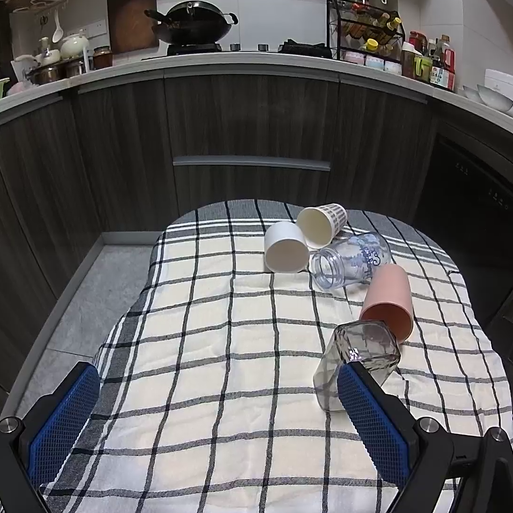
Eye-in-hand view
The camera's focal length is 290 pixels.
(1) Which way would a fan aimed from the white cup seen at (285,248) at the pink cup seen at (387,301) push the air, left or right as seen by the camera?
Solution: right
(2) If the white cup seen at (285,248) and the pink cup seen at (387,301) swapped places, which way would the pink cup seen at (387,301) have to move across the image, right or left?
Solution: left
